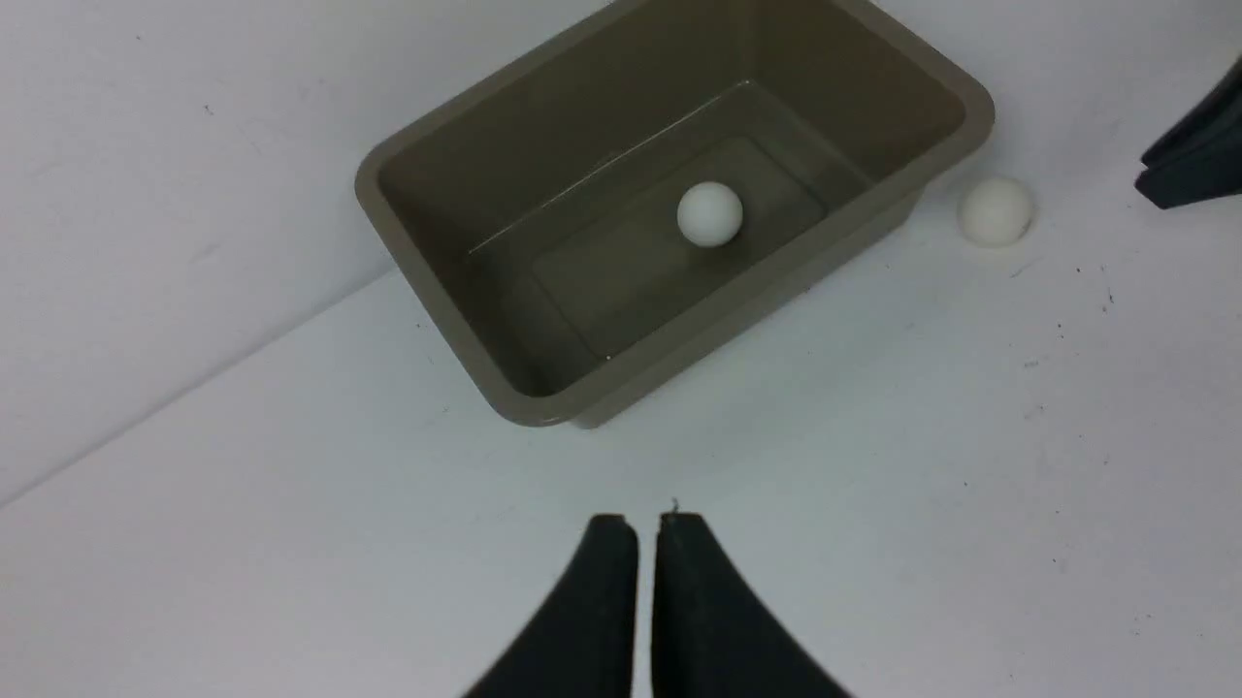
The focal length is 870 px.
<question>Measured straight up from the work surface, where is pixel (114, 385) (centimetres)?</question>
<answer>About 3.7 cm.</answer>
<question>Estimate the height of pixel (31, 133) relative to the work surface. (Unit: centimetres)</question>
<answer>About 19.9 cm.</answer>
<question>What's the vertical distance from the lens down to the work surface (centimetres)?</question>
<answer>About 44.8 cm.</answer>
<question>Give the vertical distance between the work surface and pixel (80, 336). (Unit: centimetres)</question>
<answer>About 8.2 cm.</answer>
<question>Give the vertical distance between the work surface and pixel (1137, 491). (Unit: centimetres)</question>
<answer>About 0.0 cm.</answer>
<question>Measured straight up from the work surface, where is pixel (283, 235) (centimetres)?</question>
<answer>About 7.0 cm.</answer>
